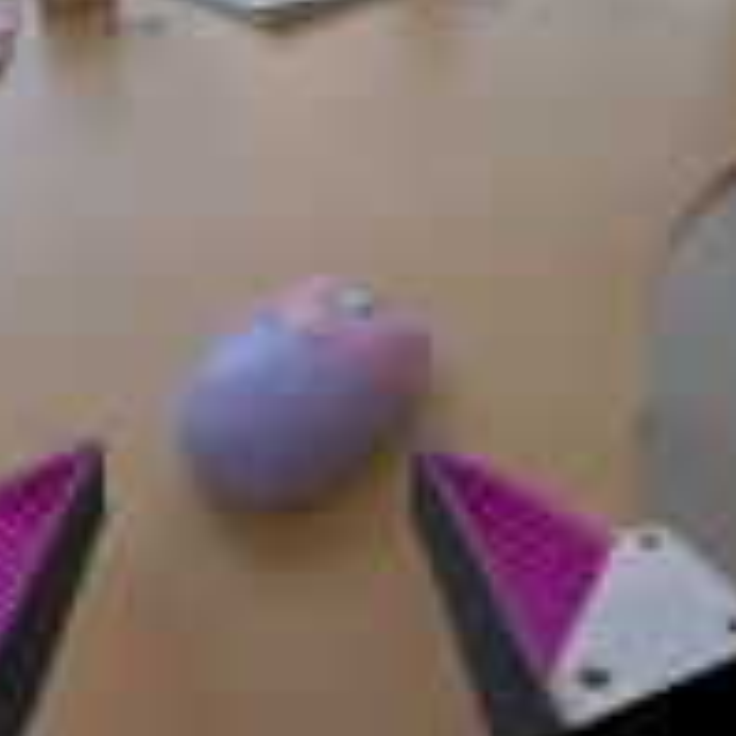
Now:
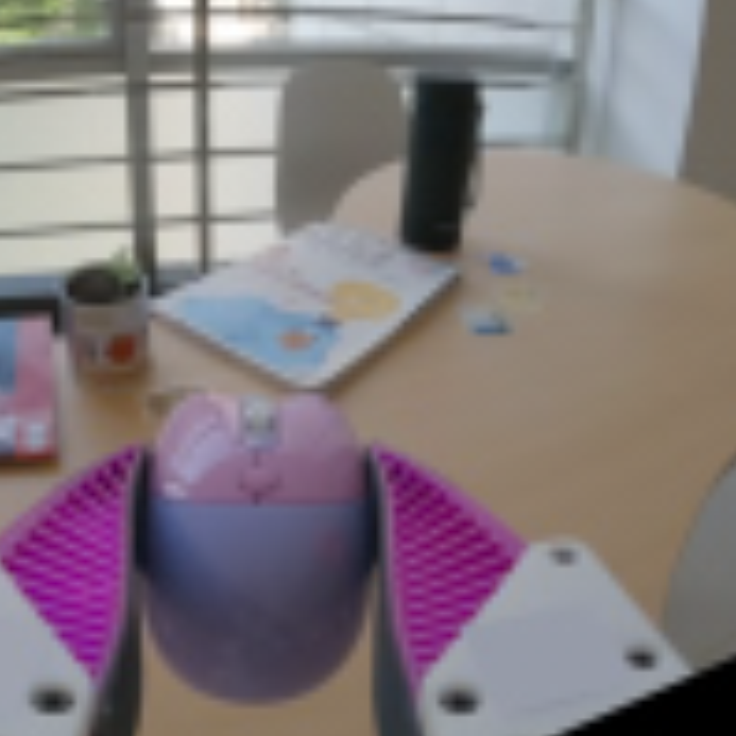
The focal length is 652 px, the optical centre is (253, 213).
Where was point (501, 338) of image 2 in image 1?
[494, 9]
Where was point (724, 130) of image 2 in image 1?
out of view
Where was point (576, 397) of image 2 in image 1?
[568, 61]
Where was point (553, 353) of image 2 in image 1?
[550, 26]
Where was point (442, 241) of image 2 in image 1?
out of view
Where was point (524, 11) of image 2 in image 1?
out of view
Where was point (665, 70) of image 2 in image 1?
out of view
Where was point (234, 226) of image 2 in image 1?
out of view
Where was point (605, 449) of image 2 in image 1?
[595, 106]
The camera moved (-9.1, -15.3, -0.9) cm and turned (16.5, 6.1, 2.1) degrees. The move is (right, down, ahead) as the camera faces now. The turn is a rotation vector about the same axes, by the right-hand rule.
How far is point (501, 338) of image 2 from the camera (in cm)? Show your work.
Match in image 1: (494, 9)
Lens distortion: too large to triangulate
Depth ≈ 60.8 cm
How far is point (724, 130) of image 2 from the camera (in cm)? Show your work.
Match in image 1: out of view, so can't triangulate
Depth ≈ 165.6 cm
